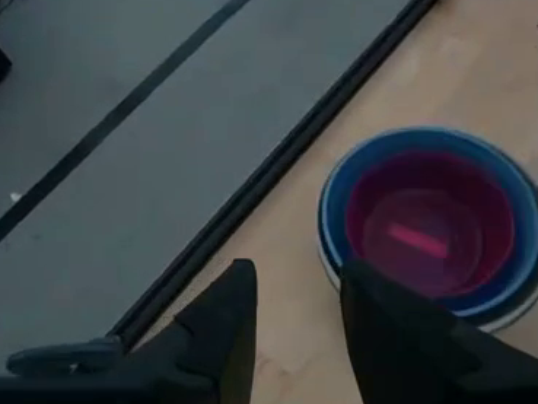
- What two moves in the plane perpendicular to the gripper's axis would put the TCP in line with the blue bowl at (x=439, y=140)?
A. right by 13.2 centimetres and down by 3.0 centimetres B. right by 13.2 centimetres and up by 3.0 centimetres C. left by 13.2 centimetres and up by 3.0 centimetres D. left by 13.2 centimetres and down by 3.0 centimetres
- A.
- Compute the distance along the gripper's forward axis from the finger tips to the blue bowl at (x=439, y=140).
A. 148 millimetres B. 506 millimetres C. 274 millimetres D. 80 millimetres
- C.
